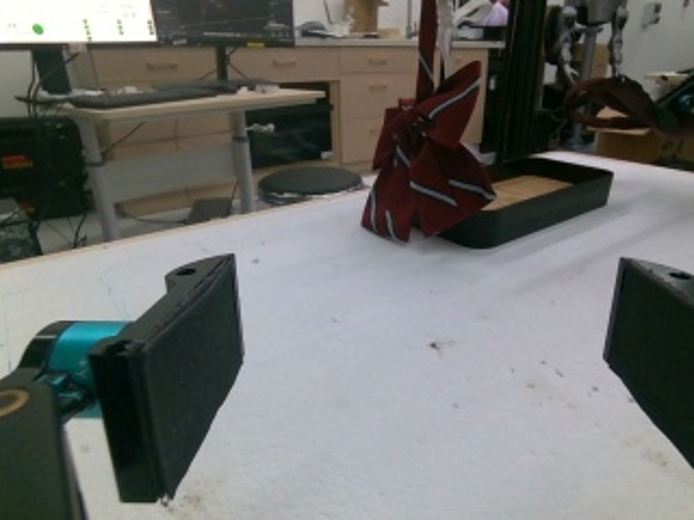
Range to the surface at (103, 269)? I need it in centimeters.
About 33.2 centimetres.
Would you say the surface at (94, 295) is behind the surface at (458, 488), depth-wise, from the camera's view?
Yes.
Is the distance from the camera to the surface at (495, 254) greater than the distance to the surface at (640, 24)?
No.
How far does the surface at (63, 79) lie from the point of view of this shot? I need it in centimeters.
About 150.6 centimetres.
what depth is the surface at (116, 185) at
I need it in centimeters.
About 169.7 centimetres.
